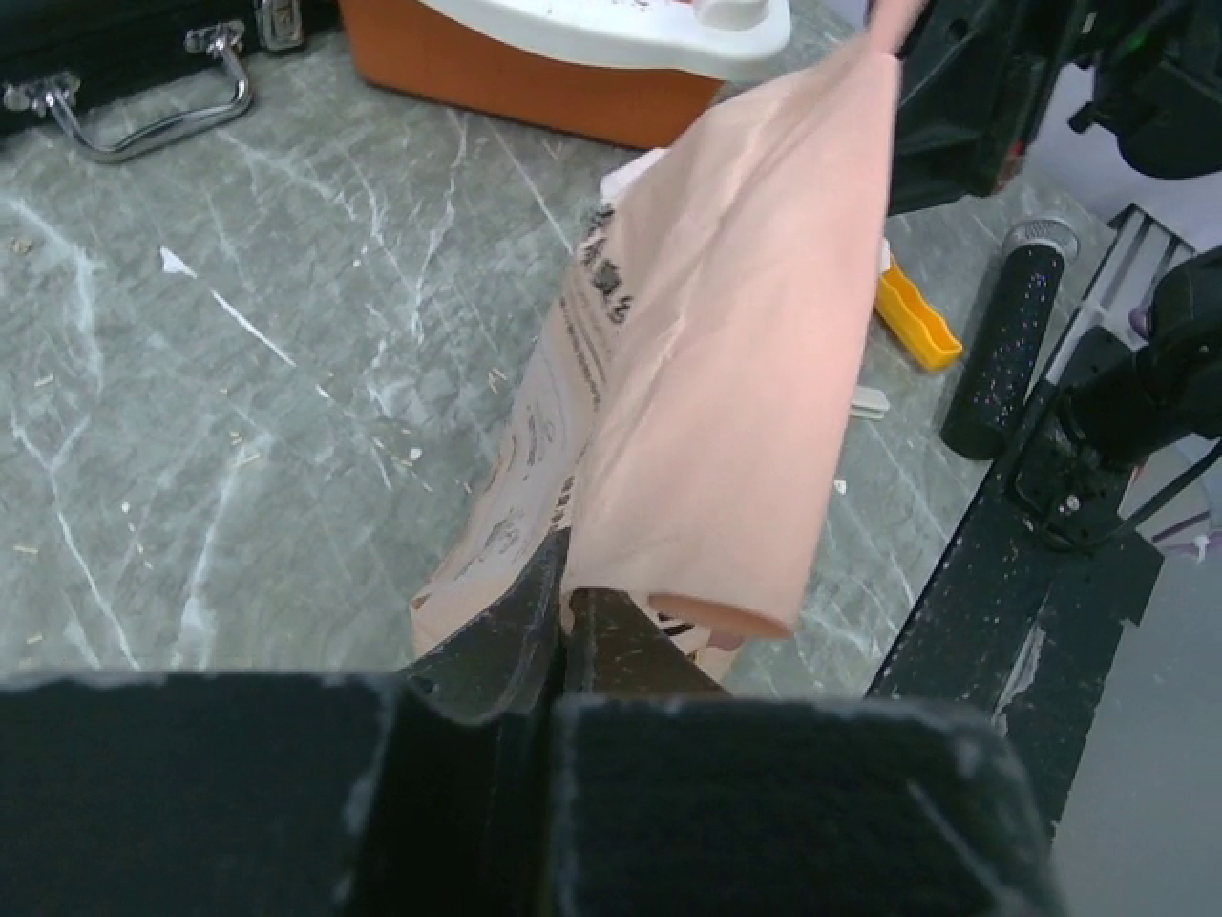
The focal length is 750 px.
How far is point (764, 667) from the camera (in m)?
0.38
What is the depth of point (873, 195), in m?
0.13
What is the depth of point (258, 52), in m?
0.46
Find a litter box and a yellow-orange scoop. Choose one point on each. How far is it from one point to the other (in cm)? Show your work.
Litter box: pixel (638, 96), depth ≈ 46.9 cm
Yellow-orange scoop: pixel (909, 316), depth ≈ 48.9 cm
Offset in the image plane ≈ 22.4 cm
Depth offset = 48.9 − 46.9 = 2.0 cm
Total distance = √(offset in the image plane² + depth offset²) = √(22.4² + 2.0²) = 22.5 cm
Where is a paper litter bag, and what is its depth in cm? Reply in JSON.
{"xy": [680, 415], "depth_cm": 12.0}
